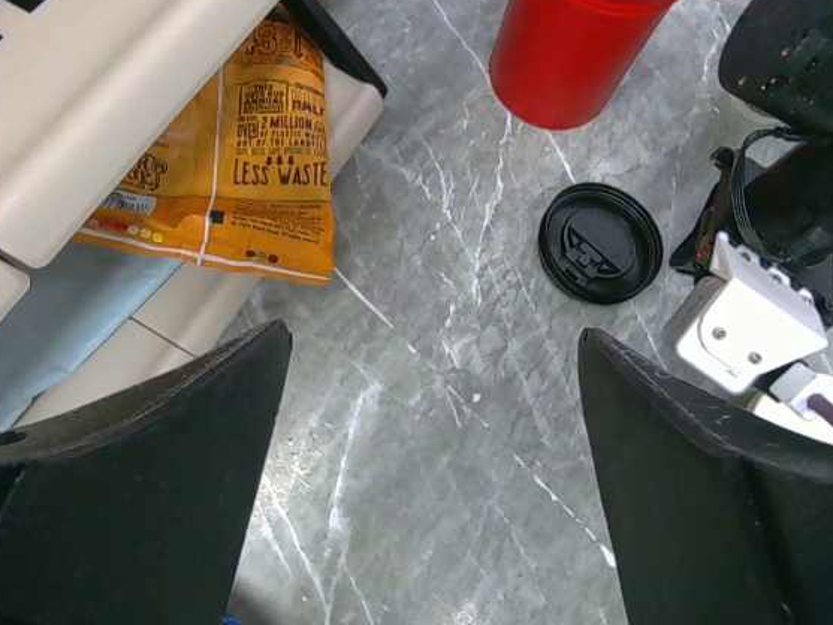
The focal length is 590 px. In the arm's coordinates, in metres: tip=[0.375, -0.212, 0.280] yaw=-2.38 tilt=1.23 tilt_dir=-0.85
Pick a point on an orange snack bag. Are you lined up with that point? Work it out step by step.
Orange snack bag: pixel (254, 162)
Spot straight below the gripper: (398, 428)
Offset right in the picture ≈ -0.102 m
Offset up in the picture ≈ 0.160 m
Picture right, in the arm's axes = (cos(yaw), sin(yaw)) = (cos(-2.38), sin(-2.38)) = (-0.724, -0.690)
Picture up, in the arm's axes = (-sin(yaw), cos(yaw)) = (0.690, -0.724)
Move = offset right × picture right + offset up × picture up = -0.102 × (-0.724, -0.690) + 0.160 × (0.690, -0.724) = (0.184, -0.045) m
New position = tip + move = (0.375, -0.212) + (0.184, -0.045) = (0.559, -0.257) m
Distance to move = √(0.184² + (-0.045)²) = 0.189 m
Lined up (within 0.02 m)? 0.189 ≥ 0.02, so no
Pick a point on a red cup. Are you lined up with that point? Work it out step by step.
Red cup: pixel (576, 20)
Spot straight below the gripper: (398, 428)
Offset right in the picture ≈ 0.098 m
Offset up in the picture ≈ 0.241 m
Picture right, in the arm's axes = (cos(yaw), sin(yaw)) = (cos(-2.38), sin(-2.38)) = (-0.724, -0.690)
Picture up, in the arm's axes = (-sin(yaw), cos(yaw)) = (0.690, -0.724)
Move = offset right × picture right + offset up × picture up = 0.098 × (-0.724, -0.690) + 0.241 × (0.690, -0.724) = (0.095, -0.242) m
New position = tip + move = (0.375, -0.212) + (0.095, -0.242) = (0.470, -0.454) m
Distance to move = √(0.095² + (-0.242)²) = 0.260 m
Lined up (within 0.02 m)? 0.260 ≥ 0.02, so no
